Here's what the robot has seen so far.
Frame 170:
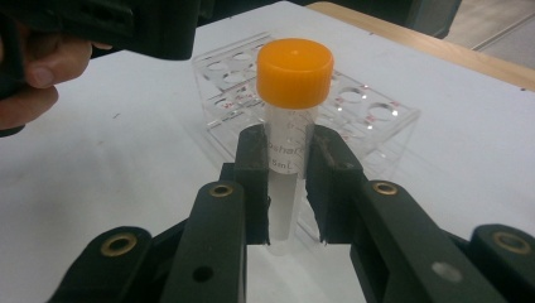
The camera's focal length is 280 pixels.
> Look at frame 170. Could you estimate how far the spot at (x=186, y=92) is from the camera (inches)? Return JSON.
{"result_in": 12.5}
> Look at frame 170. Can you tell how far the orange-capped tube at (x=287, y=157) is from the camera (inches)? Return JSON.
{"result_in": 3.5}
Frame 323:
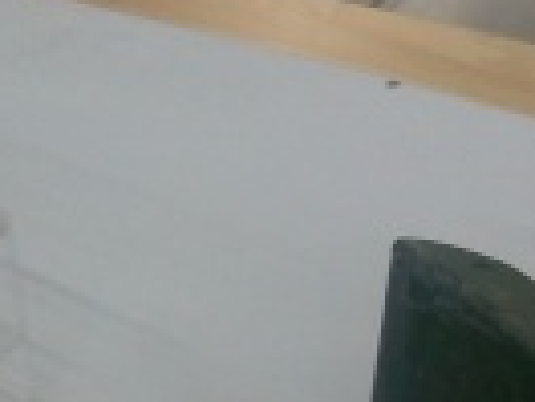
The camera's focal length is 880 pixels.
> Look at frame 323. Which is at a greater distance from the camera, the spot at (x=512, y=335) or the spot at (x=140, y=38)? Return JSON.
{"result": "spot at (x=140, y=38)"}
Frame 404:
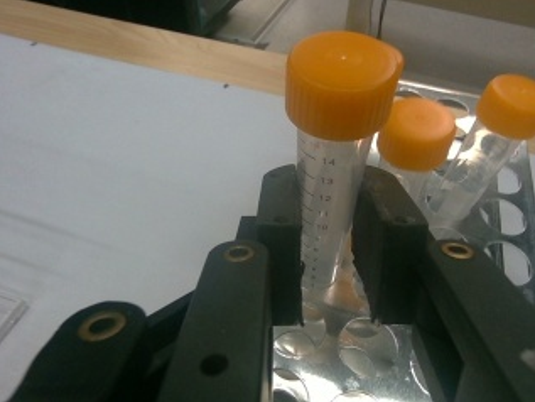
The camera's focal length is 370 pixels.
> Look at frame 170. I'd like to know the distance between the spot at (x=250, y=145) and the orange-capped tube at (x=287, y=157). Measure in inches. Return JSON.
{"result_in": 0.5}
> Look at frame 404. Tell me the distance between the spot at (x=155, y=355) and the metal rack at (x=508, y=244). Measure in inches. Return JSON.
{"result_in": 5.3}
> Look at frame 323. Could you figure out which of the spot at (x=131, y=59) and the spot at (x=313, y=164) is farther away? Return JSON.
{"result": "spot at (x=131, y=59)"}
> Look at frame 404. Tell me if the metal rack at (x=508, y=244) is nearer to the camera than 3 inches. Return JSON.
{"result": false}
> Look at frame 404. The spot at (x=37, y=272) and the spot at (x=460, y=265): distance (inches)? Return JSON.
{"result_in": 8.9}
